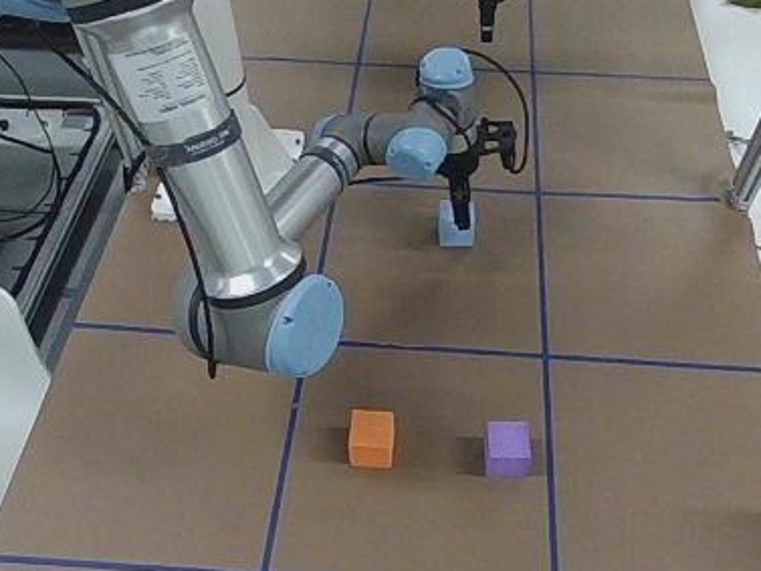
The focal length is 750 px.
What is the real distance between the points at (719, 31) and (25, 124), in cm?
231.7
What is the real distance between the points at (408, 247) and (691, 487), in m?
0.640
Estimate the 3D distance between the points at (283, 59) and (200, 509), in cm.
111.2
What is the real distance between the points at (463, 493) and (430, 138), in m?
0.509
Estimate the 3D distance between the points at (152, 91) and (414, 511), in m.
0.659
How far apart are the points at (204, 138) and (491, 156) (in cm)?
58.8
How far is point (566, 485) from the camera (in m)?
1.099
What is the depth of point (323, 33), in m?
1.779
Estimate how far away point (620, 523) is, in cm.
106.6
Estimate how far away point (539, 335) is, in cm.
126.0
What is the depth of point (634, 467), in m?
1.120
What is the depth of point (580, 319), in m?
1.279
